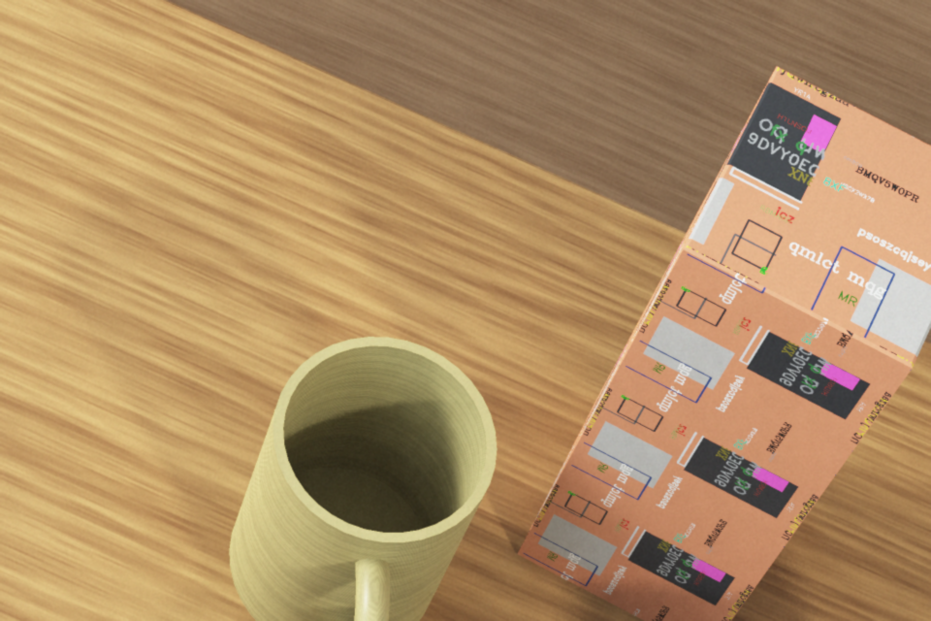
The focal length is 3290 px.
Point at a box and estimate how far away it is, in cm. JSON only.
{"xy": [750, 363], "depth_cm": 89.1}
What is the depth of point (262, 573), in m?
0.983
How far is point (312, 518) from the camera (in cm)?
93.3
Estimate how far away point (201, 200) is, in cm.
107.2
